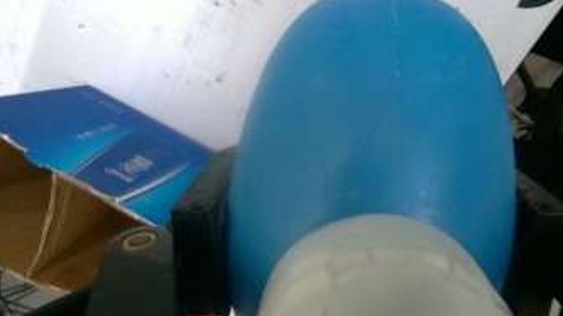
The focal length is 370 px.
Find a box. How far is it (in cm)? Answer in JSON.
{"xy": [76, 171], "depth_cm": 26.6}
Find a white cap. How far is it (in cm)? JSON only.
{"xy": [377, 284], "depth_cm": 4.9}
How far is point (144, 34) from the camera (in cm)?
38.4
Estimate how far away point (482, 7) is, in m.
0.356
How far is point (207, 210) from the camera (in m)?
0.073
